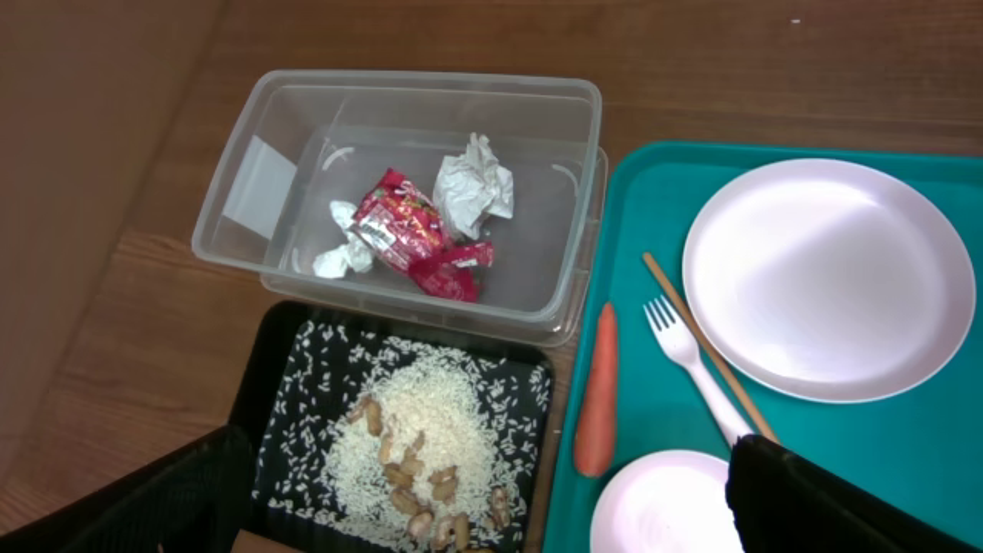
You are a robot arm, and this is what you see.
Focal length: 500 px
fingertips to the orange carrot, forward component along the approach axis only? About 21.7cm.
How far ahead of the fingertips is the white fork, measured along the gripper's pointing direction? Close to 25.5cm.
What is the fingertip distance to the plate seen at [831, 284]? 37.6cm, roughly.
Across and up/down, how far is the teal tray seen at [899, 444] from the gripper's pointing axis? The gripper should go 27.4cm to the right and 17.5cm down.
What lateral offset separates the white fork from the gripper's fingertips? It comes to 13.9cm to the right.
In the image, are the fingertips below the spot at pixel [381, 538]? Nope.
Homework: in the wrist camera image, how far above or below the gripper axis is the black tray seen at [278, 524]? Jog 30.3cm down.
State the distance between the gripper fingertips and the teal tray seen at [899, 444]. It's 37.2cm.
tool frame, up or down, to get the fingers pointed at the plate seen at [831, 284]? In the gripper's own frame, pointing straight at the plate seen at [831, 284] requires the gripper to move down.
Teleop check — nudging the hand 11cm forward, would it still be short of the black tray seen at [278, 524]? yep
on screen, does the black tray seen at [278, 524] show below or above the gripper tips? In the image, the black tray seen at [278, 524] is below the gripper tips.
